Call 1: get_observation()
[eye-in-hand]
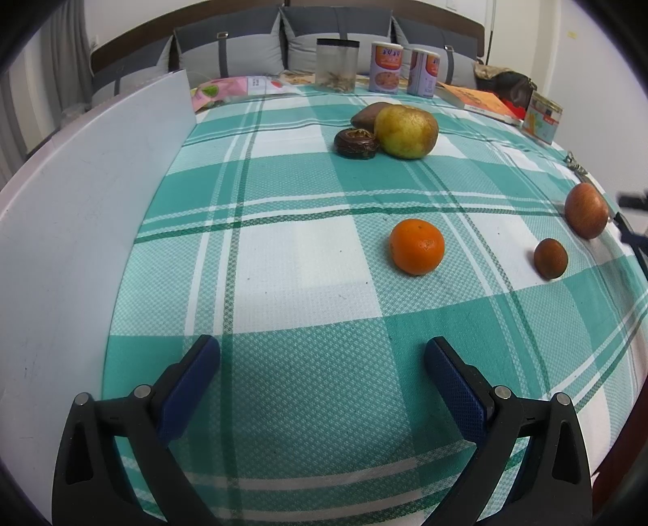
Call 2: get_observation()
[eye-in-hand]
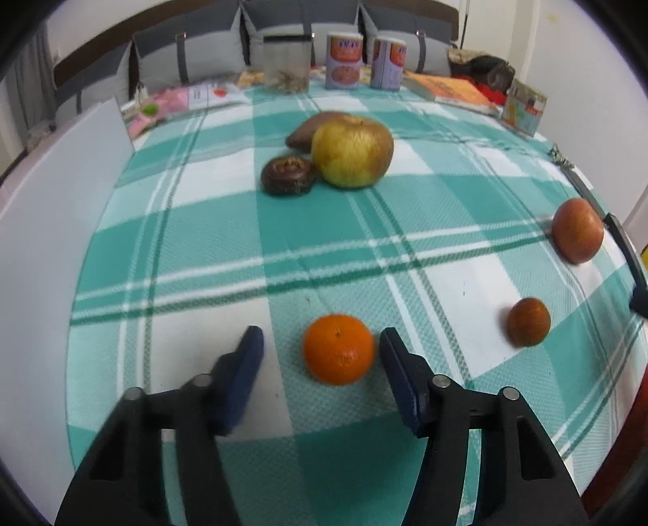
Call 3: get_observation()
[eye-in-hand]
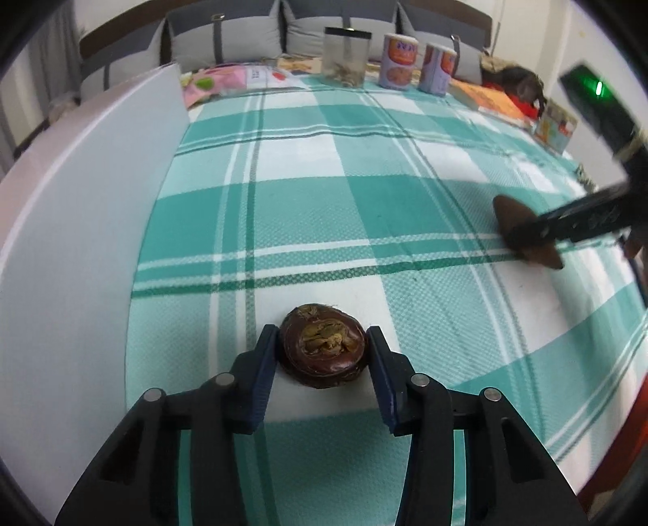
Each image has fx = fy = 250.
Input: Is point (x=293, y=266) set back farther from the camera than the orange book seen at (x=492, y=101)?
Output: no
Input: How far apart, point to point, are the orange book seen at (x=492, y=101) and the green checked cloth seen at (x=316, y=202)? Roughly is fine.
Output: approx. 57 cm
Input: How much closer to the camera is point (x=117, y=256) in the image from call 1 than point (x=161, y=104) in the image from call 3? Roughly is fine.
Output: 5 cm
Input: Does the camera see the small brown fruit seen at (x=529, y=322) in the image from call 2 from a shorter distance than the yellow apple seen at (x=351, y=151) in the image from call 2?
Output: yes
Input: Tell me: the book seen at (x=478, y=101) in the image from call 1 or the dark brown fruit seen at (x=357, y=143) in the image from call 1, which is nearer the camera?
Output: the dark brown fruit
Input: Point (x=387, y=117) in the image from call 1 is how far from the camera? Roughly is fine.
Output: approx. 20 cm
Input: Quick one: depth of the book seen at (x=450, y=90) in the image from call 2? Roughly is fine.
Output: approx. 40 cm
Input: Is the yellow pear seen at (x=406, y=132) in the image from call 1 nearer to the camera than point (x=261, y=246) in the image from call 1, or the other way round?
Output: point (x=261, y=246) in the image from call 1
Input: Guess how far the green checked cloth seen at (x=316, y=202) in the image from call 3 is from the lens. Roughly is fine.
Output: approx. 19 cm
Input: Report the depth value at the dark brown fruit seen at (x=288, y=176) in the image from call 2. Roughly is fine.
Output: approx. 18 cm
